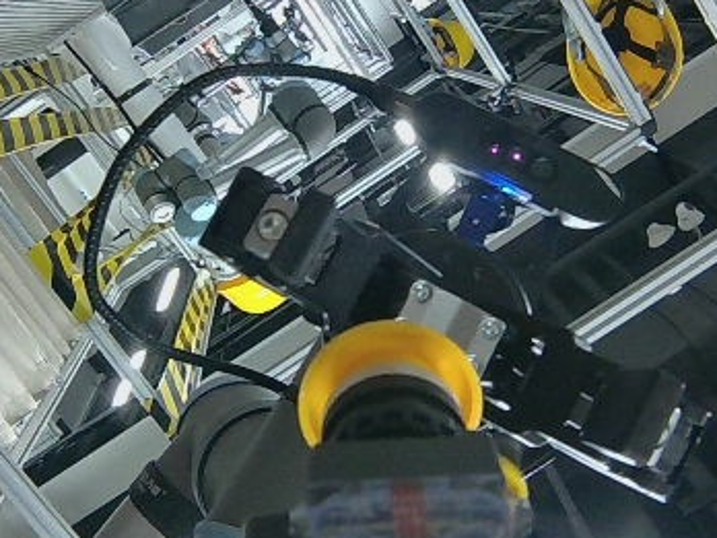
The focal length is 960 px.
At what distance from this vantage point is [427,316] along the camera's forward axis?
285 millimetres

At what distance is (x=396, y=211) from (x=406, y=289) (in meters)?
0.05

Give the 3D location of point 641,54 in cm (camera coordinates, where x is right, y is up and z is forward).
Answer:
(58.9, 44.6, 198.7)

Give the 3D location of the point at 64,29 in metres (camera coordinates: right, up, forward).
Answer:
(-0.853, 0.694, 2.727)

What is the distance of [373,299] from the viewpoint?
289 mm

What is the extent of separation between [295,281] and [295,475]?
0.19 metres

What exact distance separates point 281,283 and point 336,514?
0.14m

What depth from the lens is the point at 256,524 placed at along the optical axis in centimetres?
15.4

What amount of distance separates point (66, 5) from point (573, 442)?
7.710ft

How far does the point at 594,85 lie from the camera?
2026 millimetres

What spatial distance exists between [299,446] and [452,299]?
0.18m

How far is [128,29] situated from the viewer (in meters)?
2.04

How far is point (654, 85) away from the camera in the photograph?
2.01 meters

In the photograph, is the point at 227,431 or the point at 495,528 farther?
the point at 227,431

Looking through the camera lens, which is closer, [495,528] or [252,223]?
[495,528]

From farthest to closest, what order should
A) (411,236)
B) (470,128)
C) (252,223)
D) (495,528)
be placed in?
(470,128) → (411,236) → (252,223) → (495,528)

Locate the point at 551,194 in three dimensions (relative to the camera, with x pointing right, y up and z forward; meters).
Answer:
(0.072, 0.028, 0.359)

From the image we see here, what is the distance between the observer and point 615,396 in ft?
0.90

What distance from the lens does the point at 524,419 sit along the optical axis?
11.11 inches

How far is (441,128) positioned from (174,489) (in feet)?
0.99

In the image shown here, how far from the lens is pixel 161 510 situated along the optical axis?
0.56 meters

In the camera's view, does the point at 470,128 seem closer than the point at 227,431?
Yes

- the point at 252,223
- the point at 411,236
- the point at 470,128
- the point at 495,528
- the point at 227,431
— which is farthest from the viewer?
the point at 227,431
